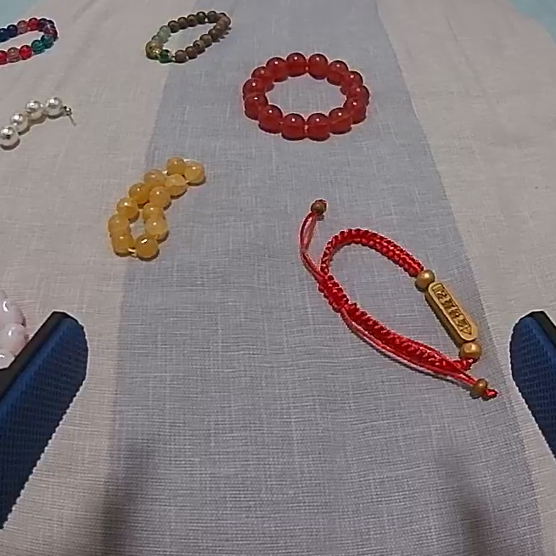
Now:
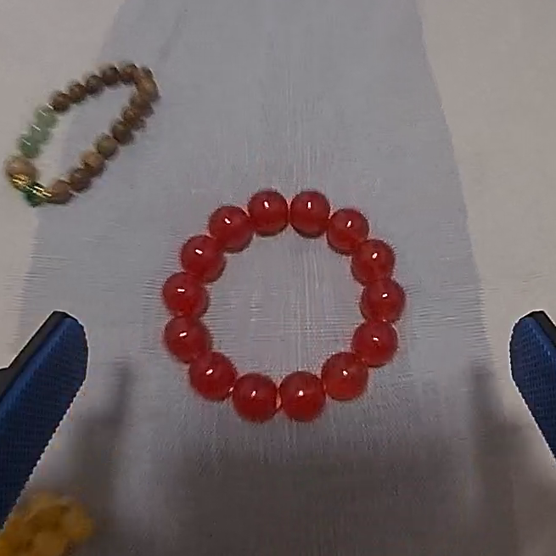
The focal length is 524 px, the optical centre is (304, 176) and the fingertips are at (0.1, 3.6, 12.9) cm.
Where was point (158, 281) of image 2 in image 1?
[240, 86]
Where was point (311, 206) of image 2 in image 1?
[319, 60]
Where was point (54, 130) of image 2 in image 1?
[171, 36]
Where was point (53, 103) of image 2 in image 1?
[169, 25]
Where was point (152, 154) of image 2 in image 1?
[231, 46]
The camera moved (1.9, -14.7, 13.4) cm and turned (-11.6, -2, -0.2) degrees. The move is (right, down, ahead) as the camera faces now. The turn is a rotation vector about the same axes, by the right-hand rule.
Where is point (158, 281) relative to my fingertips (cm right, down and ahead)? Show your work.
Same point in image 1: (240, 86)
Lens distortion: small
With the camera's turn undone = (240, 86) rotated by (11.6, 2, 0.2) degrees = (256, -28)
Shift in y = -28 - 281 = -309 px
Pixels from centre = -28 - 176 = -204 px
Depth = (focal length * move down - pixels from centre * move ahead) / shift = (524 * (-14.7) - (-204) * 13.4) / (-309) = (-7702.8 - (-2733.6)) / (-309) = -4969.2 / (-309) = 16.1 cm
Right of the camera ≈ -4.7 cm
Down from the camera ≈ 3.4 cm
From the fingertips = (right, down, depth) - fingertips = (-4.7, 3.4, 16.1) - (0.1, 3.6, 12.9) = (-4.8, -0.2, 3.2) cm
Would closing now pinch that exact spot? no
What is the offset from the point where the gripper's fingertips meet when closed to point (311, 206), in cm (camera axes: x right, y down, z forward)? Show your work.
Same point in image 1: (319, 60)
Lens distortion: small
With the camera's turn undone = (319, 60) rotated by (11.6, 2, 0.2) degrees = (340, -58)
Shift in y = -58 - 206 = -264 px
Pixels from centre = -58 - 176 = -234 px
Depth = (focal length * move down - pixels from centre * move ahead) / shift = (524 * (-14.7) - (-234) * 13.4) / (-264) = (-7702.8 - (-3135.6)) / (-264) = -4567.2 / (-264) = 17.3 cm
Right of the camera = (x - centre x) * depth / focal length = (311 - 304) * 17.3 / 524 = 0.2 cm
Down from the camera = (y - centre y) * depth / focal length = (206 - 176) * 17.3 / 524 = 1.0 cm
From the fingertips = (right, down, depth) - fingertips = (0.2, 1.0, 17.3) - (0.1, 3.6, 12.9) = (0.1, -2.6, 4.4) cm
Would closing now pinch that exact spot? no
